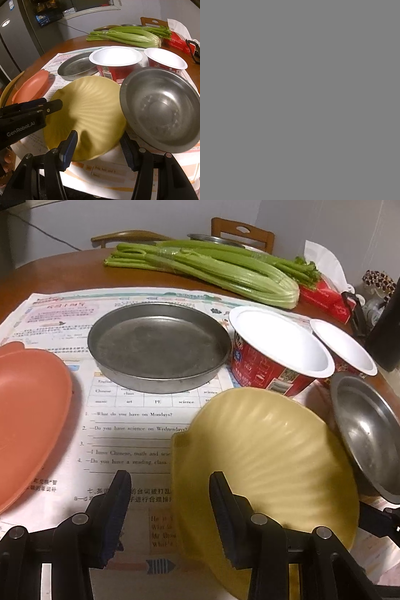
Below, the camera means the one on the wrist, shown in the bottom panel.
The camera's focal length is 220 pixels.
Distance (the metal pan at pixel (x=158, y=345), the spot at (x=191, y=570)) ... 20.0 cm
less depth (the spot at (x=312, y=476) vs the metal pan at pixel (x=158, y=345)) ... The spot at (x=312, y=476)
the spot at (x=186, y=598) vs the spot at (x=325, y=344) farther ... The spot at (x=325, y=344)
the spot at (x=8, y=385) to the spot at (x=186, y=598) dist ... 20.9 cm
